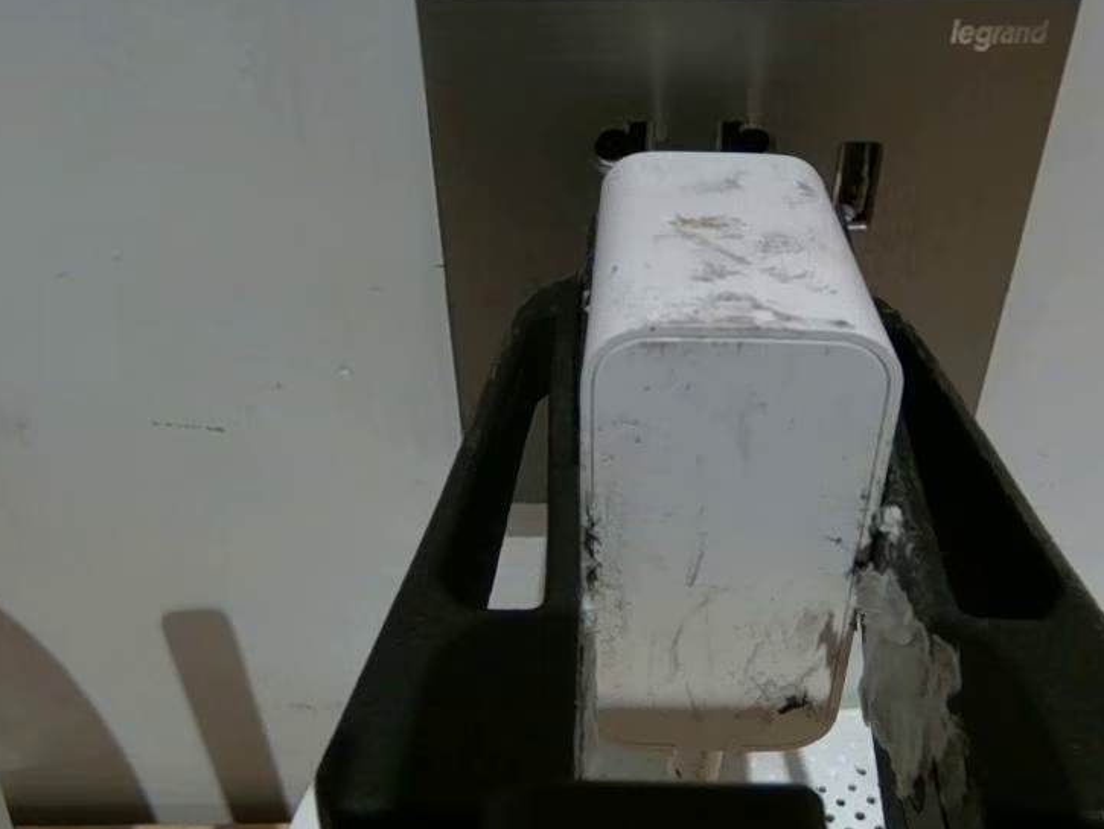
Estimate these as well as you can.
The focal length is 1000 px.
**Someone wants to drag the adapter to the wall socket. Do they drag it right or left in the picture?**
right

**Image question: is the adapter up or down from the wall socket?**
down

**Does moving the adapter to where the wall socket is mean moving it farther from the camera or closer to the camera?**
farther

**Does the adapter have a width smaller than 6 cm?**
Yes

